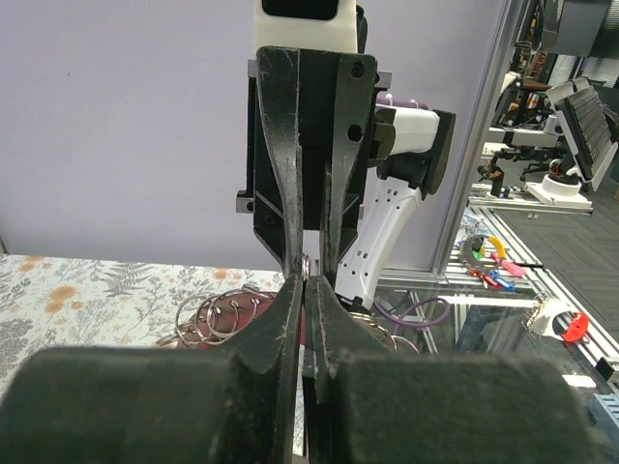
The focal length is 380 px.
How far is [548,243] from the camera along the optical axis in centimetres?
286.6

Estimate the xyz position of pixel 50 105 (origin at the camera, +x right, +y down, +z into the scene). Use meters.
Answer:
(-0.504, -0.253, 0.717)

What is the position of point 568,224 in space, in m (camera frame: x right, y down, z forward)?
(2.188, -0.105, 3.177)

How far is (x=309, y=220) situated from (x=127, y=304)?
62.2cm

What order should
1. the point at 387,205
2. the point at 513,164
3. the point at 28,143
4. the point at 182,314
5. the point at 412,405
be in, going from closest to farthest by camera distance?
the point at 412,405 → the point at 387,205 → the point at 182,314 → the point at 28,143 → the point at 513,164

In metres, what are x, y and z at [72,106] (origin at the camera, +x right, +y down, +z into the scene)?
(-0.463, -0.251, 0.718)

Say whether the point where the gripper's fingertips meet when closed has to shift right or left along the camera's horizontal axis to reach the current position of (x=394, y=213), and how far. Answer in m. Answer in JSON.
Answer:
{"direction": "right", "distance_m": 0.124}

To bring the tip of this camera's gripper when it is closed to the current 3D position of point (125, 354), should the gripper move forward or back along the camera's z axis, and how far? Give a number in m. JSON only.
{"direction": "back", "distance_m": 0.116}

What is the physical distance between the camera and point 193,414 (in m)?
0.030

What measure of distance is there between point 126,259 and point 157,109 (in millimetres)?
367

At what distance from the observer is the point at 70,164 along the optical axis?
2.539 feet

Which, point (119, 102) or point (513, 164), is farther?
point (513, 164)

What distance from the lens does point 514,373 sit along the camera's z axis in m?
0.032

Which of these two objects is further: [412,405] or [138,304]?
[138,304]

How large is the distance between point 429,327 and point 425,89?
1.475ft

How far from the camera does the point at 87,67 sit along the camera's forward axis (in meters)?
0.684

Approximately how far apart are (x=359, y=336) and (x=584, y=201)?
146.6cm

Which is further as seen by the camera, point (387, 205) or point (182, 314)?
point (182, 314)

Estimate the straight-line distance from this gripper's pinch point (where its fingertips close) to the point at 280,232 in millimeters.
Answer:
64

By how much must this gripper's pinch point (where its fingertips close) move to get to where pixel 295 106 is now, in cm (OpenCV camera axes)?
(-0.4, -8.4, 3.8)

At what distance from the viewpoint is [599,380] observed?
24.96 inches

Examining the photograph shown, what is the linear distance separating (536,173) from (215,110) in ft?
3.817

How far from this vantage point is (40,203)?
817mm

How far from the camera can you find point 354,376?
3.3 centimetres

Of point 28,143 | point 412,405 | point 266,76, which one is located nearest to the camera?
point 412,405

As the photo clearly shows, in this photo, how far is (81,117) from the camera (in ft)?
2.388

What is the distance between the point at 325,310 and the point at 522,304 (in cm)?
84.5
